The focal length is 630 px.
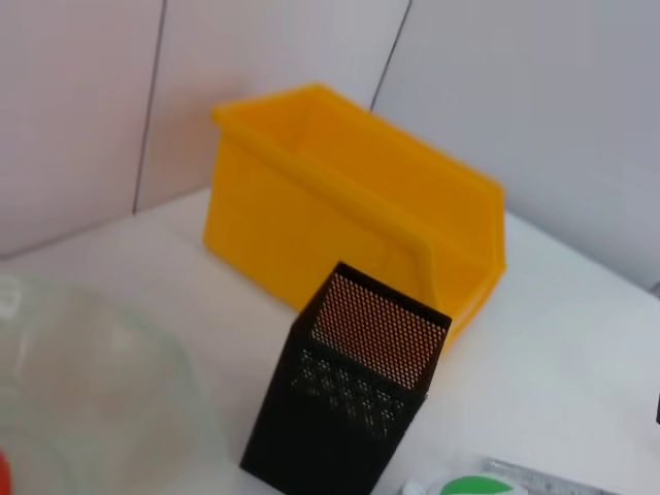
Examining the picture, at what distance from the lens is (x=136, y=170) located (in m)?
0.494

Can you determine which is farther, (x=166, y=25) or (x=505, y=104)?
(x=505, y=104)

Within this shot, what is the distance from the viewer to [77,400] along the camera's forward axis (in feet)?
1.153

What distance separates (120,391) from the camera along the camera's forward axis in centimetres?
35.8

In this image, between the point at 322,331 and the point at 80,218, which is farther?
the point at 80,218

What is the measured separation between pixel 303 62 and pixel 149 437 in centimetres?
40.5

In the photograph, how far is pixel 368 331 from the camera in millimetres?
365

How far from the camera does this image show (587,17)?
0.663 metres

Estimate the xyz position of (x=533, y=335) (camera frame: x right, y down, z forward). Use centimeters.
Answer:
(18.4, 7.5, 55.3)

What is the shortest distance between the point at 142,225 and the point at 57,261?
0.082 metres

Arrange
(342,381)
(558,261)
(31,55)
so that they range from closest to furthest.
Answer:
(342,381)
(31,55)
(558,261)

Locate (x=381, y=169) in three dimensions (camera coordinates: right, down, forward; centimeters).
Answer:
(4.8, -6.8, 52.6)

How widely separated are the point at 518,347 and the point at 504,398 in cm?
7.1

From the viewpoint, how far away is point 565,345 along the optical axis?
555 millimetres

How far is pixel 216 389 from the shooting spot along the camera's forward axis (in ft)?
1.299

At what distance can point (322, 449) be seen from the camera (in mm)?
327

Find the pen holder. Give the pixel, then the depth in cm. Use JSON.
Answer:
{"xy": [356, 397], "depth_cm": 30.3}

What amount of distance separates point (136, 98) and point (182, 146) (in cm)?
8.1
